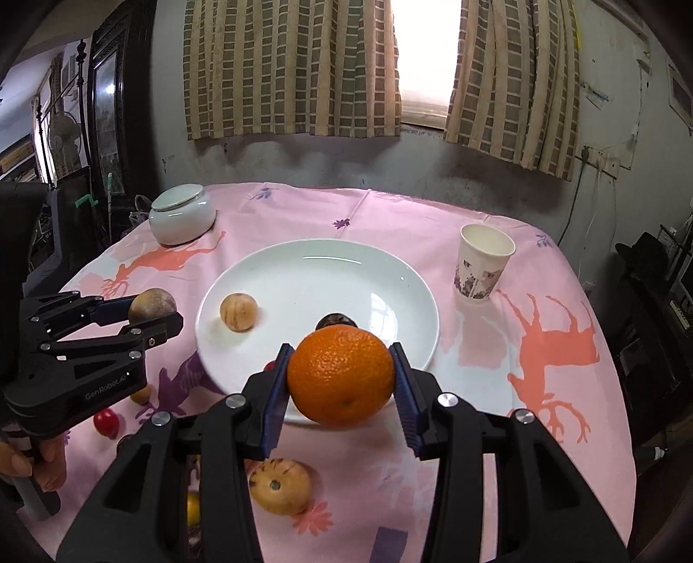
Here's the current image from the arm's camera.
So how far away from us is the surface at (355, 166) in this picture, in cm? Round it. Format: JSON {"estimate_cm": 95}
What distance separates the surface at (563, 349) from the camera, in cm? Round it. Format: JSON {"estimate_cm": 23}
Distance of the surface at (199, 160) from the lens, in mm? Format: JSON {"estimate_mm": 1084}
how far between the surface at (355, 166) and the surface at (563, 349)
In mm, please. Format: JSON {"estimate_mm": 914}
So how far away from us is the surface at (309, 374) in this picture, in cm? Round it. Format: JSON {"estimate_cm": 10}
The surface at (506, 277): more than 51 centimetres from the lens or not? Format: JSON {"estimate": false}
